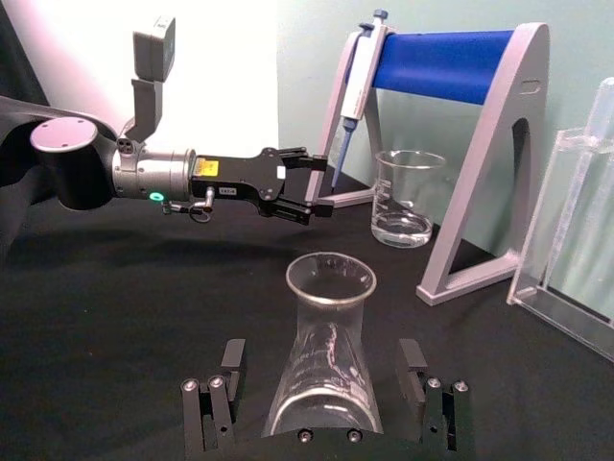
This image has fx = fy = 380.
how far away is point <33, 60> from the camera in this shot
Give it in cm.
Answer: ~80.4 centimeters.
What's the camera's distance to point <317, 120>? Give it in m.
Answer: ~0.883 meters.
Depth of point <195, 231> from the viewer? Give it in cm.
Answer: ~55.7 centimeters.
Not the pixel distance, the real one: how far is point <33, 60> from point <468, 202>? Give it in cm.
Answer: ~92.5 centimeters.
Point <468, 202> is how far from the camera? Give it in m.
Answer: ~0.371 meters.
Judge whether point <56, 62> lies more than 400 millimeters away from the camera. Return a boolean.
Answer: True
